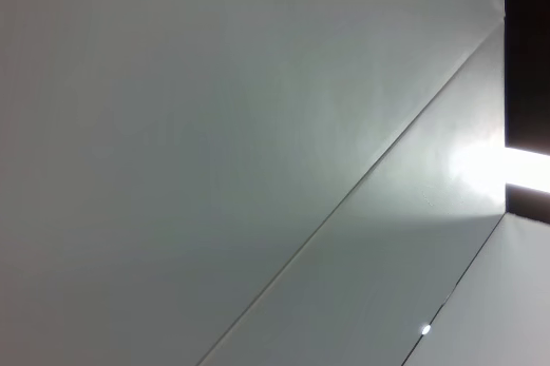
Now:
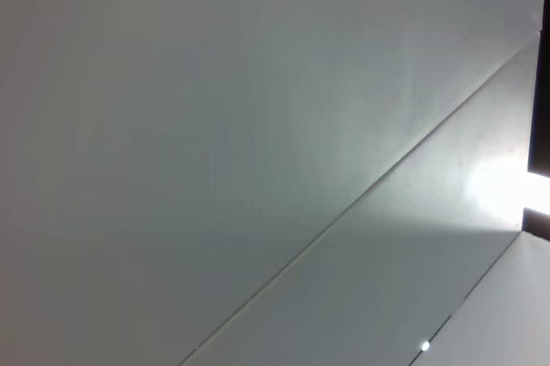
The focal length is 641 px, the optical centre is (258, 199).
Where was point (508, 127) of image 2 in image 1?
[481, 115]
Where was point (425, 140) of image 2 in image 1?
[403, 135]
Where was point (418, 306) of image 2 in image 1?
[412, 297]
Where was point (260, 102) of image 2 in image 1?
[239, 117]
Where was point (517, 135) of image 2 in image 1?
[491, 122]
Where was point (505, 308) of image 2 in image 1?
[496, 290]
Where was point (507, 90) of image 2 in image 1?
[476, 79]
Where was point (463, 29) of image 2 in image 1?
[429, 24]
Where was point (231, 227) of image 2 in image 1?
[223, 240]
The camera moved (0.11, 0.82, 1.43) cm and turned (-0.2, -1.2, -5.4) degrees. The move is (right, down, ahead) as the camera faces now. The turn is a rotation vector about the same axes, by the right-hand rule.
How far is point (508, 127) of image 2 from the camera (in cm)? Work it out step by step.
Same point in image 1: (481, 115)
Lens distortion: small
Without the rotation = (481, 115) rotated by (0.2, 1.2, 5.4) degrees = (503, 134)
Parallax in y = 134 − 127 = 7 px, too small to triangulate
Depth by eye ≈ 107.6 cm
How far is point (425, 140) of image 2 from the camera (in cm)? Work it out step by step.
Same point in image 1: (403, 135)
Lens distortion: small
Without the rotation = (403, 135) rotated by (0.2, 1.2, 5.4) degrees = (423, 147)
Parallax in y = 147 − 140 = 7 px, too small to triangulate
Depth by eye ≈ 86.6 cm
